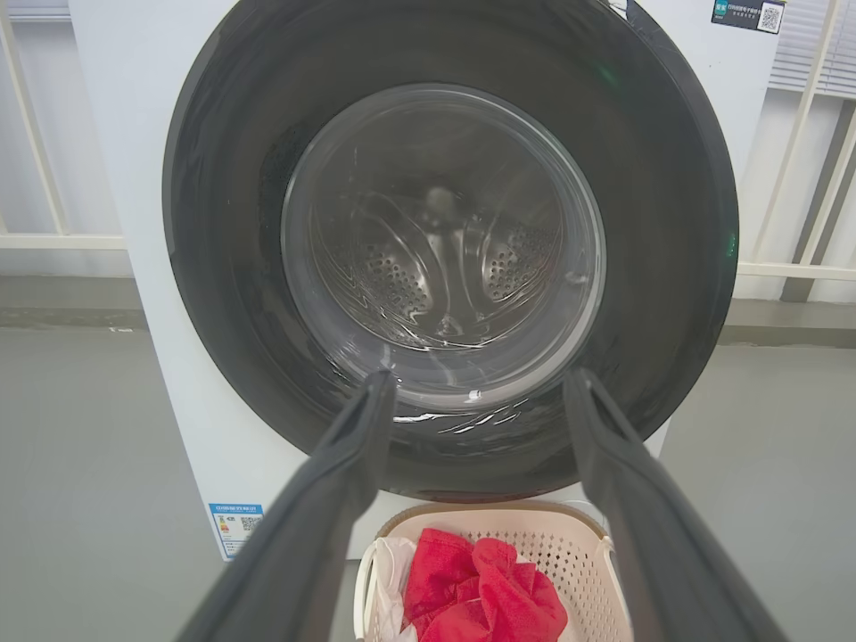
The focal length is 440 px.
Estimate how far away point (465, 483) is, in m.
0.488
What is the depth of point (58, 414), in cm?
93.2
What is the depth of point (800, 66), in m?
1.224
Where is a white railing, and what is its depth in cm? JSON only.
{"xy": [72, 239], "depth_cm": 119.9}
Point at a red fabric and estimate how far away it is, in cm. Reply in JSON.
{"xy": [481, 598], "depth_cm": 46.5}
